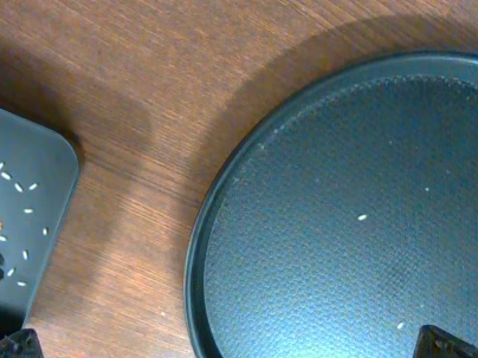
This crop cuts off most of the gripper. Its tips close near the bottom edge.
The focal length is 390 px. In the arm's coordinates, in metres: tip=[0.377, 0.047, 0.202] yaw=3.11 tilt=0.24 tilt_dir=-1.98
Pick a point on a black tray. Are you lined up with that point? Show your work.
Black tray: at (402, 213)
Going straight down, the gripper lands at: (207, 196)
Error right in the picture ≈ 0.164 m
Error up in the picture ≈ -0.017 m
Picture right, in the arm's axes = (cos(yaw), sin(yaw)) = (cos(3.11), sin(3.11)) = (-1.000, 0.032)
Picture up, in the arm's axes = (-sin(yaw), cos(yaw)) = (-0.032, -1.000)
Move = error right × picture right + error up × picture up = 0.164 × (-1.000, 0.032) + (-0.017) × (-0.032, -1.000) = (-0.163, 0.022) m
New position = tip + move = (0.377, 0.047) + (-0.163, 0.022) = (0.214, 0.069) m
Distance to move = √((-0.163)² + 0.022²) = 0.164 m
Lined up (within 0.02 m)? 0.164 ≥ 0.02, so no
